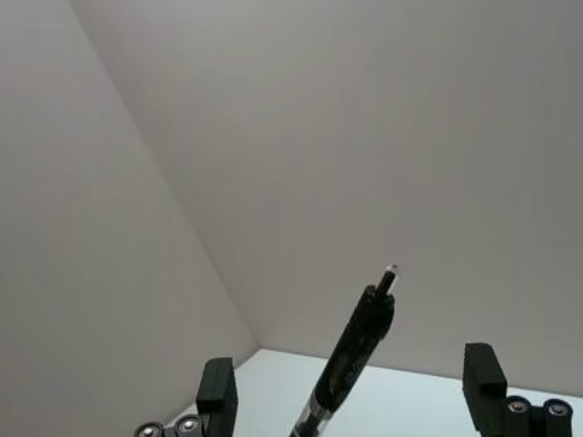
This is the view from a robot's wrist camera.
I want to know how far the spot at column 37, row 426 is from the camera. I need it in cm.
80.5 cm

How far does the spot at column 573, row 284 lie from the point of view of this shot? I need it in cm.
52.3 cm

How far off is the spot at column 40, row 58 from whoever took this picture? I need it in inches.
31.8 in

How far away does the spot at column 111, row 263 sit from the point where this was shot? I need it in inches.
34.4 in

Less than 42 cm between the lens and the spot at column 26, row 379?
no

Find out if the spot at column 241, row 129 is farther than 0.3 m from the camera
yes

